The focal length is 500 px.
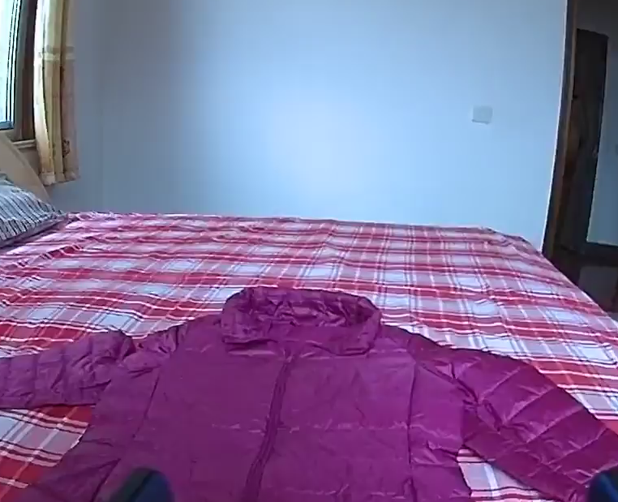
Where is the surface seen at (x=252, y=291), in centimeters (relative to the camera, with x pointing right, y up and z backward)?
(-8.7, -6.1, -76.3)

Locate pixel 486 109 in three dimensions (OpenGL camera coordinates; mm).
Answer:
(880, 756, -2370)

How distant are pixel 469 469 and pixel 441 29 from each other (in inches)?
92.83

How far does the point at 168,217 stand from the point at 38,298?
2.746 ft

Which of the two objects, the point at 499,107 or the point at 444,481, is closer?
the point at 444,481

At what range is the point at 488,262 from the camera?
1.16 m

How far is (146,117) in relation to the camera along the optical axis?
253.6cm

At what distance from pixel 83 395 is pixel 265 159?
6.874 feet

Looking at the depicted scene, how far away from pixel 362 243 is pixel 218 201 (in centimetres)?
141.5

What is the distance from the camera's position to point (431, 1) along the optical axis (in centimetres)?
226.0

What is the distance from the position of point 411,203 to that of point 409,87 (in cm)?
60.2

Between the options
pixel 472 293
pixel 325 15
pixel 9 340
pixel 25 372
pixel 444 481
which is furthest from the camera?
pixel 325 15

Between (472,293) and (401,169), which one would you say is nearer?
(472,293)

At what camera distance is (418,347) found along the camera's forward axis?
656 mm

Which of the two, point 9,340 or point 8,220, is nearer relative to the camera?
point 9,340

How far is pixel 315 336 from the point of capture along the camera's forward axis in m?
0.72

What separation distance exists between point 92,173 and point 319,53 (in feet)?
4.45

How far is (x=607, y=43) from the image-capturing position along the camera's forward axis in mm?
3530

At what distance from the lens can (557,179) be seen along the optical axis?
2.41 meters

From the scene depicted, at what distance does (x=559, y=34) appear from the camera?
2.21 metres

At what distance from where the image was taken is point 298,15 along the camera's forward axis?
7.694 feet

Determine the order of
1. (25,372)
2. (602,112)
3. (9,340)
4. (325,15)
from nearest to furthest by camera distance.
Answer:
(25,372) → (9,340) → (325,15) → (602,112)

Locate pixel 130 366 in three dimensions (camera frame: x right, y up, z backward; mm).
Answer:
(-235, -141, -602)
